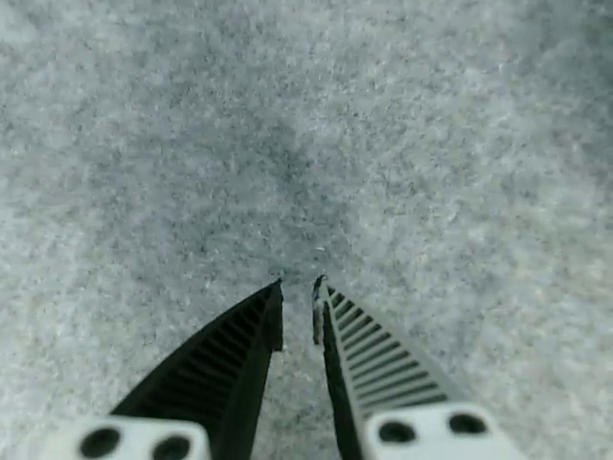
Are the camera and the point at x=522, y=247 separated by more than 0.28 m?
no

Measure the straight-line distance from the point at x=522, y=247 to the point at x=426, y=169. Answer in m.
0.036 m

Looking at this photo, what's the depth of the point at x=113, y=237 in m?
0.154 m

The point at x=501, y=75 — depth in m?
0.128 m

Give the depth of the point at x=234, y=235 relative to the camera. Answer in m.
0.145 m

